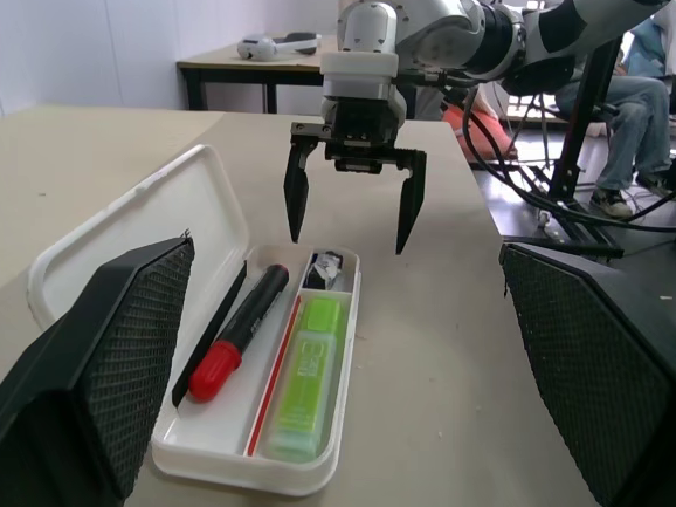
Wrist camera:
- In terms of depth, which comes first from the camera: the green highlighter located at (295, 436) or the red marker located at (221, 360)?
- the green highlighter
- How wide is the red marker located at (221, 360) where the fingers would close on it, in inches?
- 0.7 inches
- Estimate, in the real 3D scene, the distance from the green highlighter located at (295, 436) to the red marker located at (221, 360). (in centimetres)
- 5.9 centimetres
